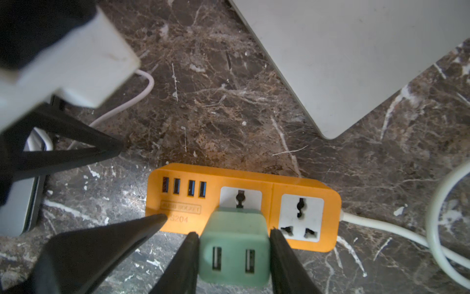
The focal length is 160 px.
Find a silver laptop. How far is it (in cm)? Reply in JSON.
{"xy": [346, 50], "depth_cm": 14.5}
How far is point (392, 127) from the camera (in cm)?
15.8
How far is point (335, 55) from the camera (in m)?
0.145
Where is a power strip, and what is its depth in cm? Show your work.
Location: (299, 205)
Edge pixels: (147, 193), (339, 218)
Apparent size = sqrt((339 - 147)^2 + (218 - 193)^2) = 194 px
Actual size ≈ 15.8 cm
Depth = focal length * actual size / apparent size = 160 * 15.8 / 194 = 13.0 cm
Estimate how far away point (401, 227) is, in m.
0.156
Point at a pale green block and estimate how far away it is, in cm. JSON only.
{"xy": [235, 230], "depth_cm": 9.2}
